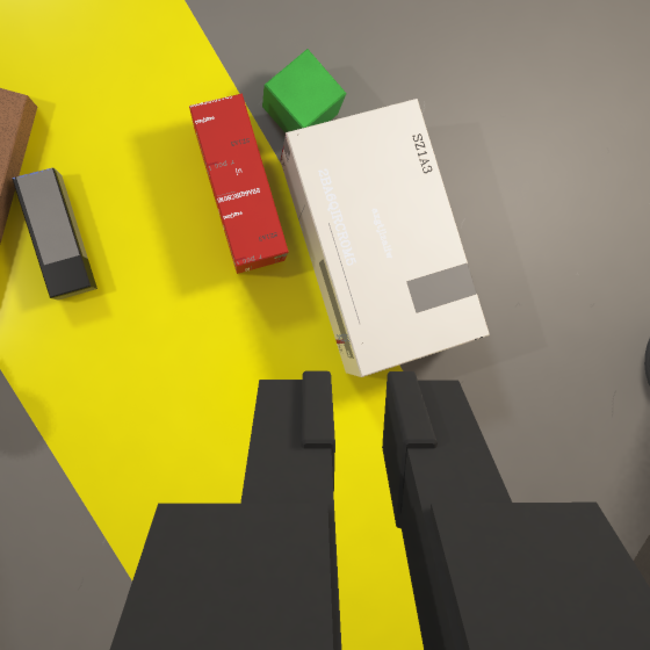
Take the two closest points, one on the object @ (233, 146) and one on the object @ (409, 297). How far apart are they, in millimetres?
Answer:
18
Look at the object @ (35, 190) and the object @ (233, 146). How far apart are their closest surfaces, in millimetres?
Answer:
96
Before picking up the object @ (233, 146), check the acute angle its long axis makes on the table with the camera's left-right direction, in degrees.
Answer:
74
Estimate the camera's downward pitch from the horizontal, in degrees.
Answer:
82
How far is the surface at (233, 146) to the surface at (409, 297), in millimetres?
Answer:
151
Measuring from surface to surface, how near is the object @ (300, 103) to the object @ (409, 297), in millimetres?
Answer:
5
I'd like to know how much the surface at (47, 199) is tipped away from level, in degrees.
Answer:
0
